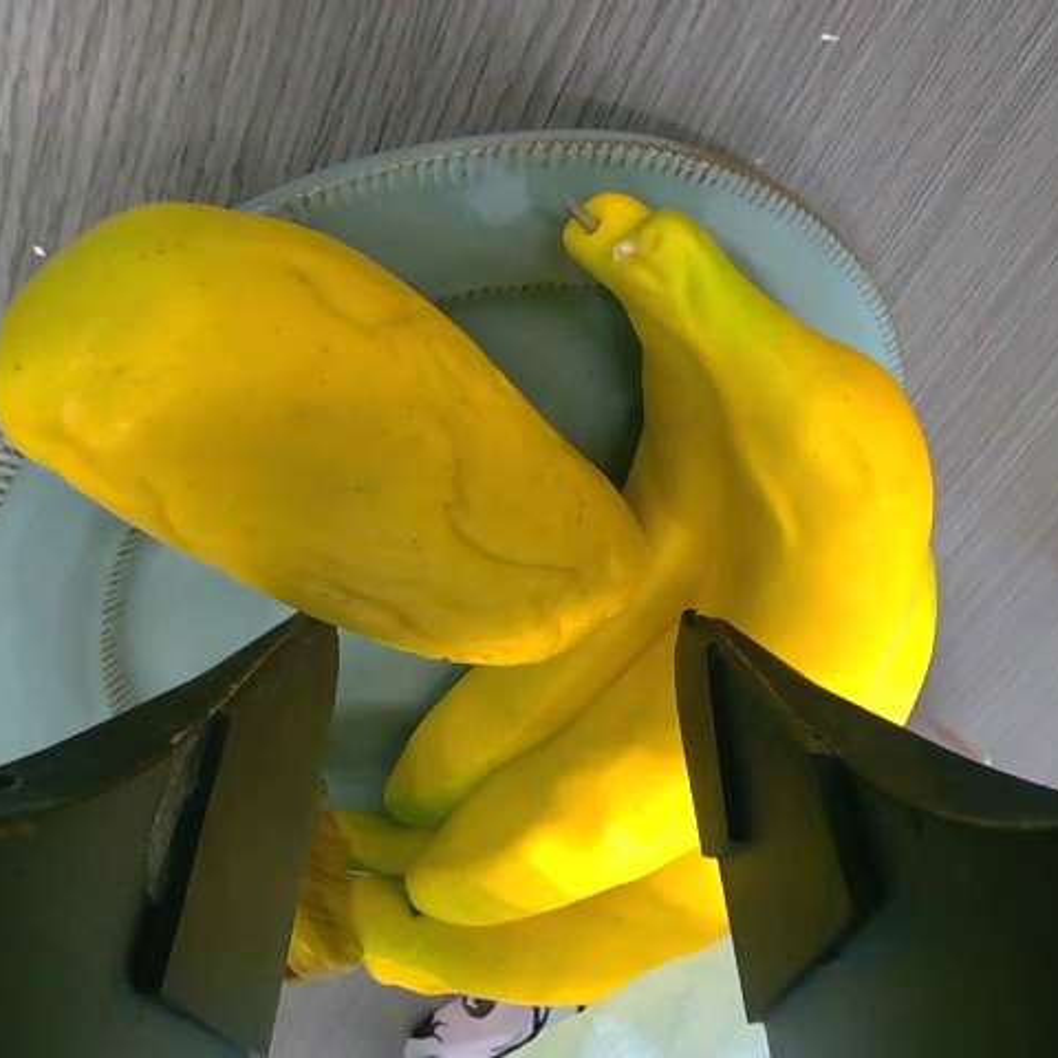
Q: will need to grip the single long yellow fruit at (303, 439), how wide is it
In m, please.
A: The single long yellow fruit at (303, 439): about 0.046 meters.
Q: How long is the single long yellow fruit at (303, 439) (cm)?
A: About 9.7 centimeters.
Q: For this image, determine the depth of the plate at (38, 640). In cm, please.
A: 15.6 centimeters.
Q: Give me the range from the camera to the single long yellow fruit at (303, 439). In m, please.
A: It's 0.109 meters away.
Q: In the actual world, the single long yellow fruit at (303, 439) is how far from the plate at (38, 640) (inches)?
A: About 3.3 inches.
